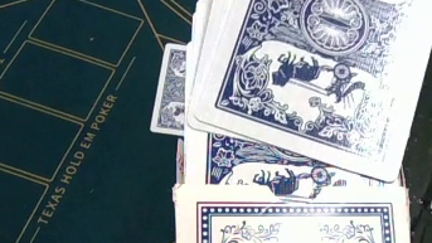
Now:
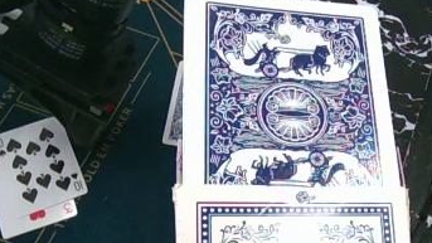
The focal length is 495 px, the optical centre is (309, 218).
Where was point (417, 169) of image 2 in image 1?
[419, 153]
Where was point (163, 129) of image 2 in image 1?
[150, 116]
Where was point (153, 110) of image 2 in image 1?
[139, 96]
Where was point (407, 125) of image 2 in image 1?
hidden
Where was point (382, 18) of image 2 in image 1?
out of view
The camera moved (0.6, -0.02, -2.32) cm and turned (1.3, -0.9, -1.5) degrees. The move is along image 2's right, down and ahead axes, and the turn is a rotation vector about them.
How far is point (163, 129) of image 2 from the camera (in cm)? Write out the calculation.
Same point in image 1: (150, 116)
Lens distortion: small
Without the rotation = (150, 116) rotated by (-1.3, 0.9, 1.5) degrees = (162, 124)
Disparity in y = 124 − 129 = -5 px, too small to triangulate
Estimated depth ≈ 47.3 cm
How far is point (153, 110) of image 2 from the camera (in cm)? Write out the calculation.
Same point in image 1: (139, 96)
Lens distortion: small
Without the rotation = (139, 96) rotated by (-1.3, 0.9, 1.5) degrees = (152, 104)
Disparity in y = 104 − 110 = -6 px, too small to triangulate
Estimated depth ≈ 47.9 cm
